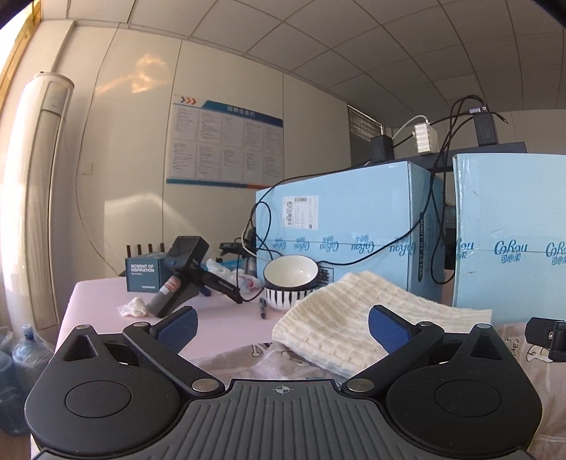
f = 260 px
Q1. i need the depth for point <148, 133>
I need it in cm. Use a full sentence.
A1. Seen from the camera, point <148, 133> lies at a depth of 171.3 centimeters.

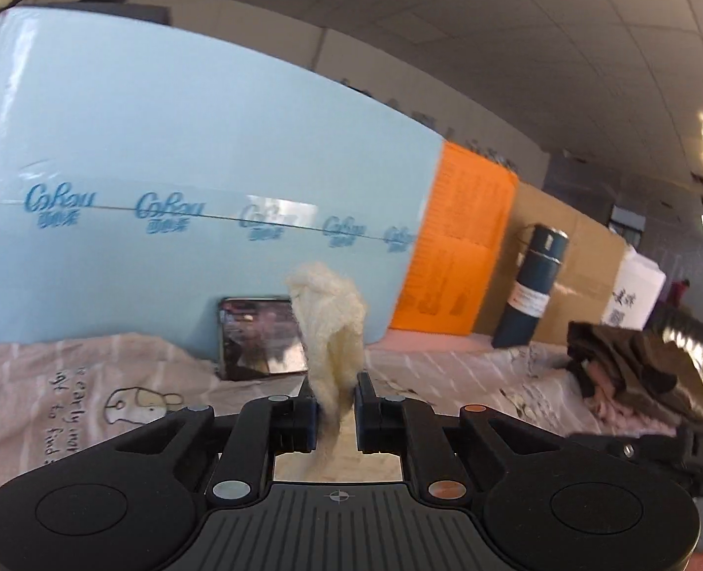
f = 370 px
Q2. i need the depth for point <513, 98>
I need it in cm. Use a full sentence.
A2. Seen from the camera, point <513, 98> lies at a depth of 383.8 centimeters.

